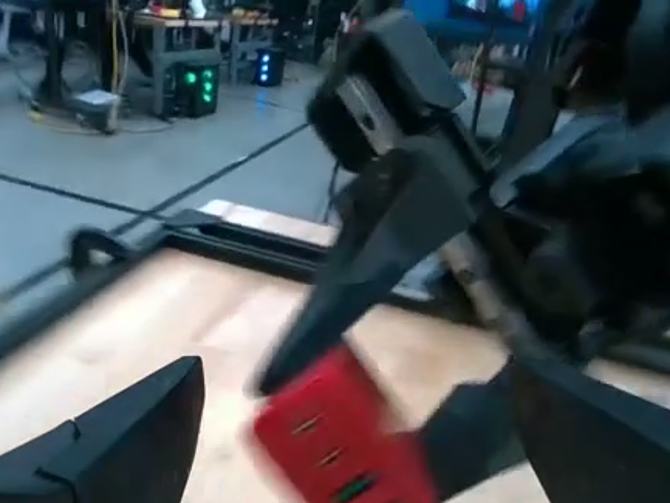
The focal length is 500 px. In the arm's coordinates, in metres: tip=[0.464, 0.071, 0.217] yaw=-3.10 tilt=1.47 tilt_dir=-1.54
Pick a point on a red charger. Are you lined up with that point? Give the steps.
Red charger: pixel (339, 448)
Spot straight below the gripper: (344, 417)
Error right in the picture: about 0.000 m
Error up in the picture: about -0.002 m
Picture right, in the arm's axes = (cos(yaw), sin(yaw)) = (cos(-3.10), sin(-3.10)) = (-0.999, -0.042)
Picture up, in the arm's axes = (-sin(yaw), cos(yaw)) = (0.042, -0.999)
Move = error right * picture right + error up * picture up = 0.000 * (-0.999, -0.042) + (-0.002) * (0.042, -0.999) = (0.000, 0.002) m
Goal = tip + move = (0.464, 0.071) + (0.000, 0.002) = (0.464, 0.073) m
Distance to move = sqrt(0.000^2 + 0.002^2) = 0.002 m
Lined up (within 0.02 m)? 0.002 < 0.02, so yes
